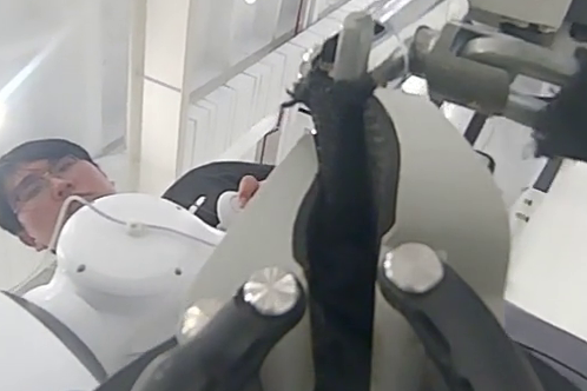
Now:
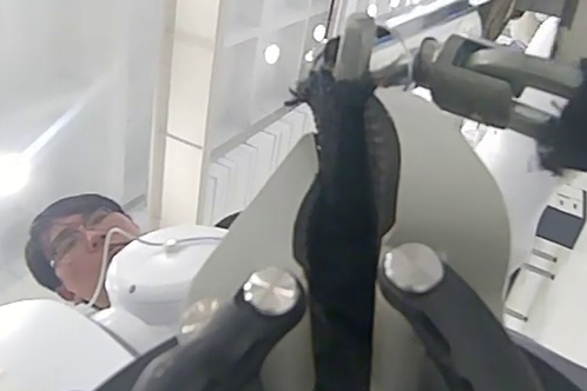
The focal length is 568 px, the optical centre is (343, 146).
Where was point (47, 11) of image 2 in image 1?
out of view
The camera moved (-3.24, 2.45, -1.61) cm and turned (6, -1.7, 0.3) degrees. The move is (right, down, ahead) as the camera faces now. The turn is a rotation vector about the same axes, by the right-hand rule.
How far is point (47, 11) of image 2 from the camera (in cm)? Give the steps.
Same point in image 1: out of view, so can't triangulate
Estimated depth ≈ 440.1 cm
